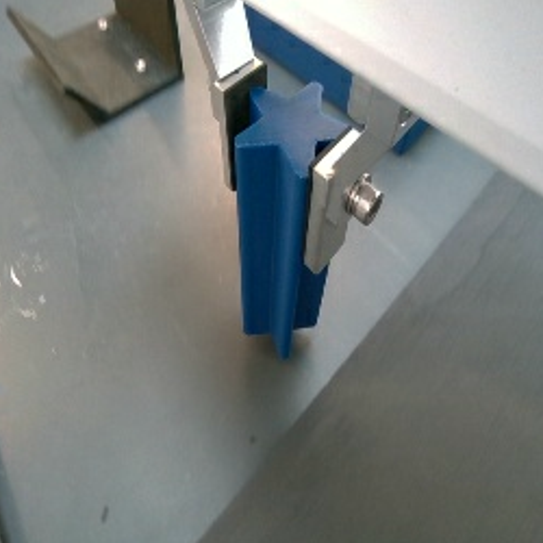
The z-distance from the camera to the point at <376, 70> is 7.5 cm.
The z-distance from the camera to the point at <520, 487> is 9.8 cm.
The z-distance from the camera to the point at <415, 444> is 12.8 cm.
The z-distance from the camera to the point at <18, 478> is 16.8 cm.
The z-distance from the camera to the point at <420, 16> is 6.8 cm.
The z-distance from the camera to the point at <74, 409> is 18.4 cm.
